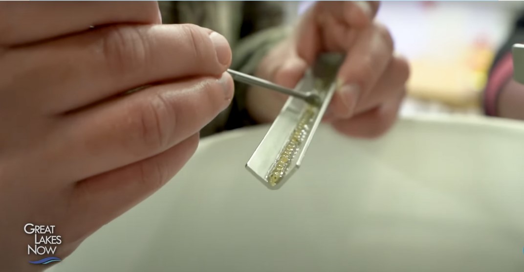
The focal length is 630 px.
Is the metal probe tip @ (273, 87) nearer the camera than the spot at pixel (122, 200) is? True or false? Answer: False.
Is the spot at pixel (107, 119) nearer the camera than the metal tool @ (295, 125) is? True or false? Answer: True.
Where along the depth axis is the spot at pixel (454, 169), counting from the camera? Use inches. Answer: Approximately 12.9 inches.
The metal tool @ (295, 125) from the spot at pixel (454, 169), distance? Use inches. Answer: 5.0 inches
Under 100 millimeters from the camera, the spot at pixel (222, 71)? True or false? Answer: False.
